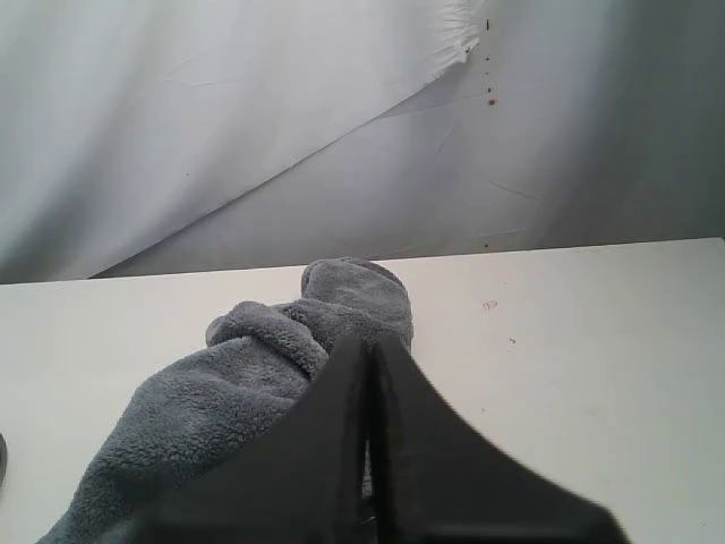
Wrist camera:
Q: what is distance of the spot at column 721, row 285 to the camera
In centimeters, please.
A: approx. 57 cm
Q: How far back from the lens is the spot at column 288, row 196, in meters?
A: approx. 0.97 m
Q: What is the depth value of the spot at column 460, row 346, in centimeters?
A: approx. 52 cm
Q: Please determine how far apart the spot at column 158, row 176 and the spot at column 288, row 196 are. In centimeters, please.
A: approx. 22 cm
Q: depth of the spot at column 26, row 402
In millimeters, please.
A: approx. 519 mm
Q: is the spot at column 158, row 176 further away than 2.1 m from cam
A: no
